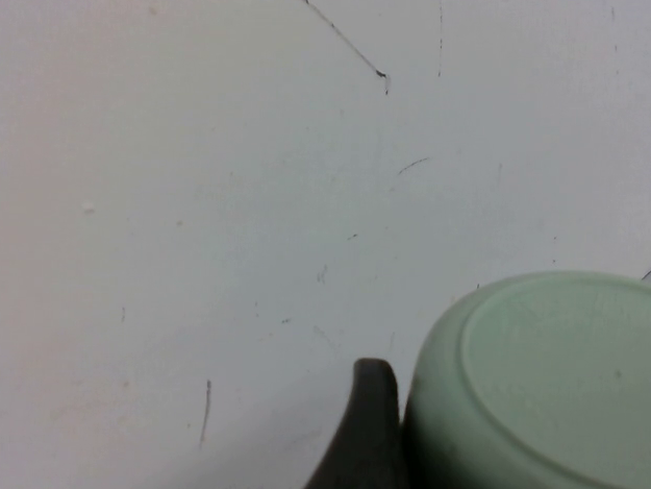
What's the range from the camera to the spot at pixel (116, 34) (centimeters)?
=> 19.4 centimetres.
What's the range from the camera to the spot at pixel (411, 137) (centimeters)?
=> 30.7 centimetres.
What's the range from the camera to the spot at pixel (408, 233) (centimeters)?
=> 32.5 centimetres.
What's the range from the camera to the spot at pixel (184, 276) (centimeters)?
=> 23.5 centimetres.
